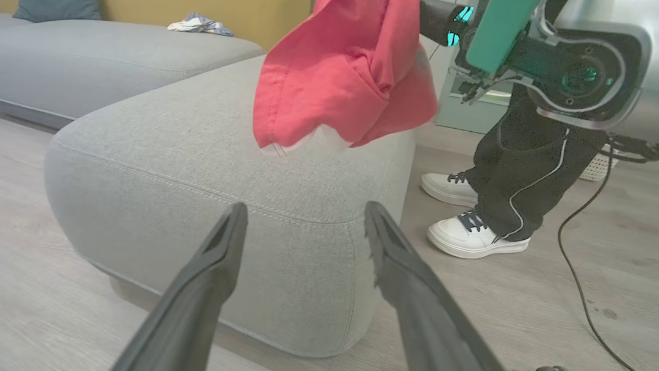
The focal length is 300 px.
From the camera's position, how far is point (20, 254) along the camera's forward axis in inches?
24.96

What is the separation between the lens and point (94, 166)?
39.6cm

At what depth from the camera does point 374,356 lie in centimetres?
56.7

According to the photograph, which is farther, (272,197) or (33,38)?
(33,38)

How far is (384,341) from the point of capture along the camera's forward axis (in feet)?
1.944

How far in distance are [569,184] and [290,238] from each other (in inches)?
25.19

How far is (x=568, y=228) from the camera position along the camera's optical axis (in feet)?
3.089

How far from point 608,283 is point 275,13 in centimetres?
140.6

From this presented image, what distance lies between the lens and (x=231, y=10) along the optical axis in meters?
1.213

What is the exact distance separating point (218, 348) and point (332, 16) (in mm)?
574

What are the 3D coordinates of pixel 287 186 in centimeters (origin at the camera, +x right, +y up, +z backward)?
(-5.2, -0.1, -36.9)

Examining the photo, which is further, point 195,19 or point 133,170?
point 195,19

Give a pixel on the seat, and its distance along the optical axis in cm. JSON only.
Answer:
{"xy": [169, 148], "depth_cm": 39.7}

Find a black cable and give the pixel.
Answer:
[577,283]

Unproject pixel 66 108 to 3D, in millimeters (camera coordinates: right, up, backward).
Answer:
(-919, 269, -963)

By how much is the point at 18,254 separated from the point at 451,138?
1570mm

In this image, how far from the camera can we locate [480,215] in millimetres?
799

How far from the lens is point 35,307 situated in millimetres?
542

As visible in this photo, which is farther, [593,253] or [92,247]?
[593,253]
